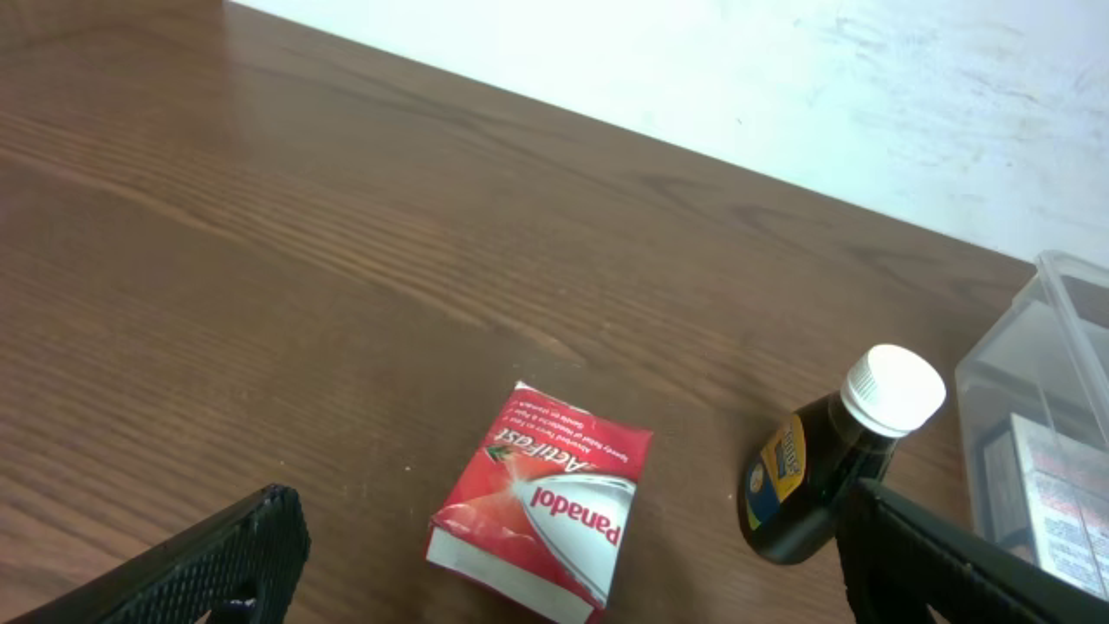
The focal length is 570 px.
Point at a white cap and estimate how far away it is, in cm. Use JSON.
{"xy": [894, 392], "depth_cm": 20.3}
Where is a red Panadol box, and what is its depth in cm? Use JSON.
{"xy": [529, 526], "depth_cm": 21.6}
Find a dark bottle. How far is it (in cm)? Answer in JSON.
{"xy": [829, 449], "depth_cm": 22.3}
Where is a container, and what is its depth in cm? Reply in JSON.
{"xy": [1030, 375], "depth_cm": 31.3}
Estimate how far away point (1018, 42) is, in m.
0.47
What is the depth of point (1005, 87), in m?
0.49
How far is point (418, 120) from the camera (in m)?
0.52
